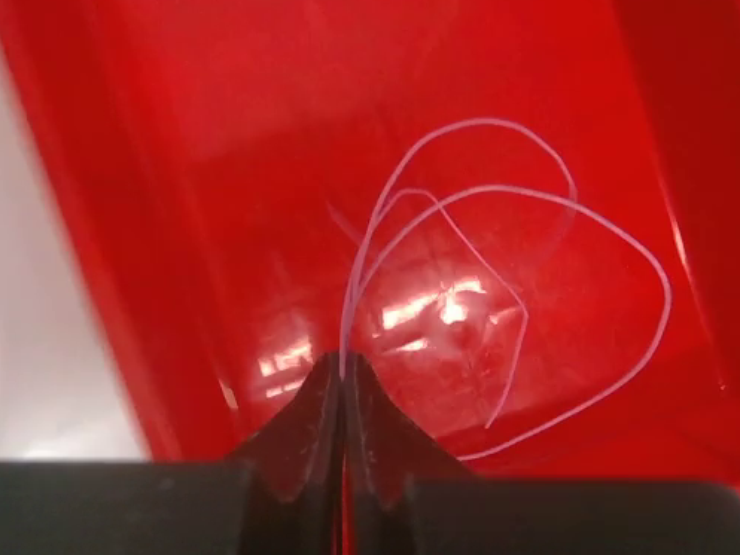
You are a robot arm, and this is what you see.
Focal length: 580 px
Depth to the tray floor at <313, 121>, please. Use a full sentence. Looking through the camera, the tray floor at <313, 121> is about 30 cm away.
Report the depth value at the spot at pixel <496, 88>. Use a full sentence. The range from the camera to the spot at pixel <496, 88> is 30 cm.
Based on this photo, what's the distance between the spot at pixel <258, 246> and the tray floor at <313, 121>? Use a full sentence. As the crow flies, the spot at pixel <258, 246> to the tray floor at <313, 121> is 7 cm.
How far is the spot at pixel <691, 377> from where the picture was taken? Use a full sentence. The z-distance from the camera to the spot at pixel <691, 377> is 31 cm.
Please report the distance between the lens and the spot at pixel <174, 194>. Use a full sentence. The z-distance from the camera to the spot at pixel <174, 194> is 29 cm.
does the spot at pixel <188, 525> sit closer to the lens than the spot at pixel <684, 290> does Yes.
